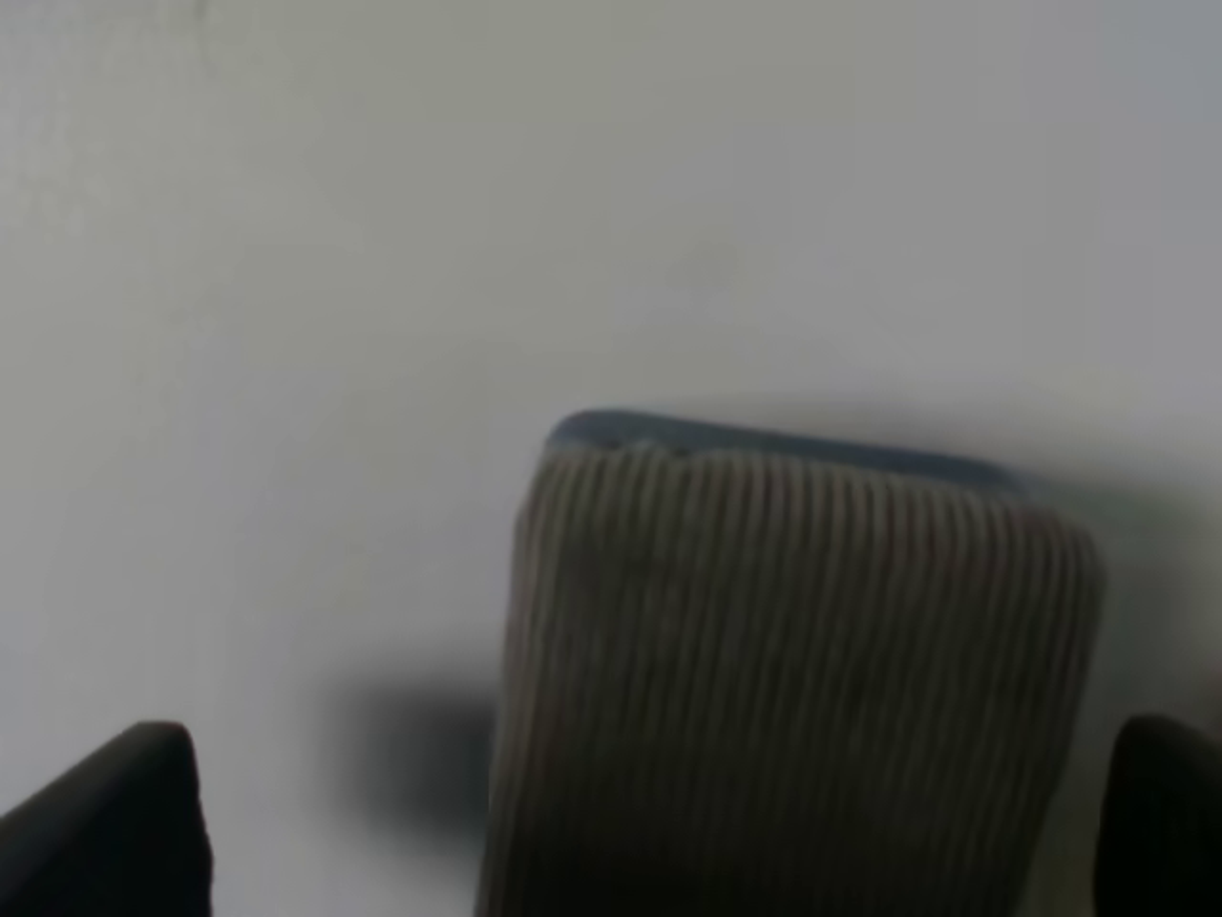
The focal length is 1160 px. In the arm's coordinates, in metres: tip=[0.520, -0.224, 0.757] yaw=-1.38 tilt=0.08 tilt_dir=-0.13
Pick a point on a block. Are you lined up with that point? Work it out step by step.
Block: pixel (793, 669)
Where the gripper would land: (639, 750)
Gap right in the picture ≈ 0.013 m
Gap up in the picture ≈ 0.014 m
Picture right, in the arm's axes = (cos(yaw), sin(yaw)) = (cos(-1.38), sin(-1.38)) = (0.190, -0.982)
Picture up, in the arm's axes = (-sin(yaw), cos(yaw)) = (0.982, 0.190)
Move = gap right * picture right + gap up * picture up = 0.013 * (0.190, -0.982) + 0.014 * (0.982, 0.190) = (0.016, -0.010) m
Target = tip + move = (0.520, -0.224) + (0.016, -0.010) = (0.536, -0.234) m
Distance to move = sqrt(0.016^2 + (-0.010)^2) = 0.019 m
Lined up (within 0.02 m)? 0.019 < 0.02, so yes
